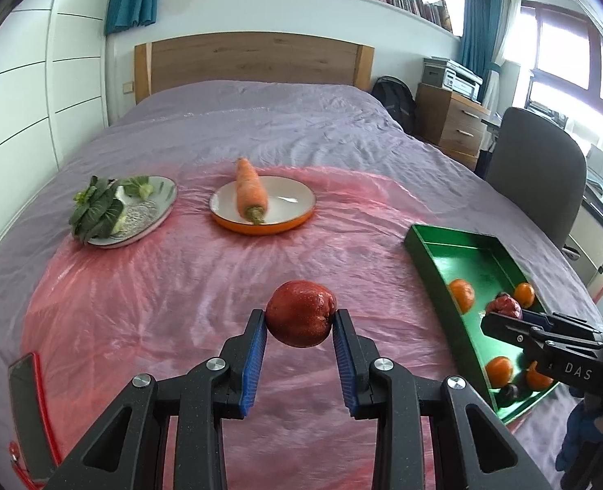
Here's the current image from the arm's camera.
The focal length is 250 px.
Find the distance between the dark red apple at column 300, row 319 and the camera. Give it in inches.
Depth: 4.1 in.

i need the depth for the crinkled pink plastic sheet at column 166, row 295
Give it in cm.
Looks like 24.4 cm.

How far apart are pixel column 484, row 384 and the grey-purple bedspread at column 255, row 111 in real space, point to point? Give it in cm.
Roughly 107.5 cm in a straight line.

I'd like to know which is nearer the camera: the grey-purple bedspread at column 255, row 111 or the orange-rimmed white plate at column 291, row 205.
Pretty sure it's the orange-rimmed white plate.

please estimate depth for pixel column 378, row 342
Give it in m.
Maybe 0.225 m.

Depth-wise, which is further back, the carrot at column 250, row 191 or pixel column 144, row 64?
Pixel column 144, row 64, I'd say.

